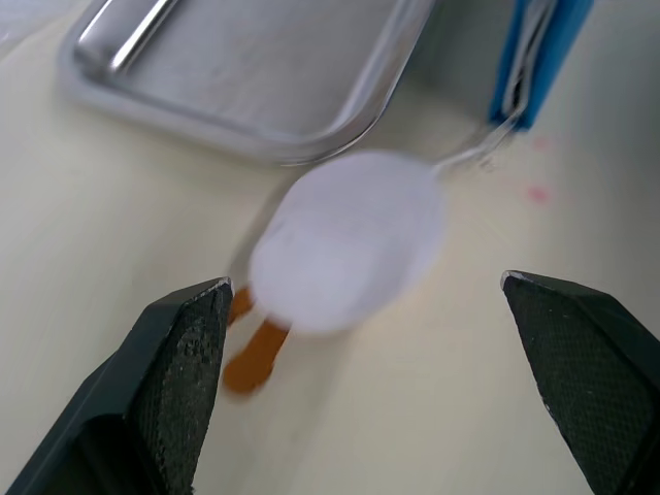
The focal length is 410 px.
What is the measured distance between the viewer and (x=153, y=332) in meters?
0.07

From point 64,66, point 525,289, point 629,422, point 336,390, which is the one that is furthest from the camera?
point 64,66

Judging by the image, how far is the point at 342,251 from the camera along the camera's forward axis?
197 mm

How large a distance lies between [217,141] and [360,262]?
4.38 inches

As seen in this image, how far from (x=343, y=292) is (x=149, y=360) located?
134 mm

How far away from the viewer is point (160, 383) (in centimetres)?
6.3

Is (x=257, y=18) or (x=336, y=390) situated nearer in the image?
(x=336, y=390)

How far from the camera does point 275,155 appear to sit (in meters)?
0.22

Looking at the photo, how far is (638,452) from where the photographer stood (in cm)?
6.0

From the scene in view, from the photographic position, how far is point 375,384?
17.7cm

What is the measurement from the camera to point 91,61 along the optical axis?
26.5 cm

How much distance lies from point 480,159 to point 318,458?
0.525 feet

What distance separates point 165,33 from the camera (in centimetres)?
28.6

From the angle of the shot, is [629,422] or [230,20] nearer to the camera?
[629,422]

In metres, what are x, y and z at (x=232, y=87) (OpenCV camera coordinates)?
(-0.062, -0.100, 0.253)

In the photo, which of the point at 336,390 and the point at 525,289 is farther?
the point at 336,390

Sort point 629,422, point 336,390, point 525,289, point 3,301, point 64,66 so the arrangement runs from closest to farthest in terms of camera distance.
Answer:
point 629,422 → point 525,289 → point 336,390 → point 3,301 → point 64,66

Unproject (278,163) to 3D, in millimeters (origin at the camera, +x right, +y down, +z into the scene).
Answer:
(-29, -45, 221)

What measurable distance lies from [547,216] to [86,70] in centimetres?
29.0

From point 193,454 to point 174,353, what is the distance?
0.067 feet

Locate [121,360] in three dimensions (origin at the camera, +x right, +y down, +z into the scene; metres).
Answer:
(-0.033, 0.018, 0.063)

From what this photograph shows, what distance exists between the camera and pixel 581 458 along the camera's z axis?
0.242 ft
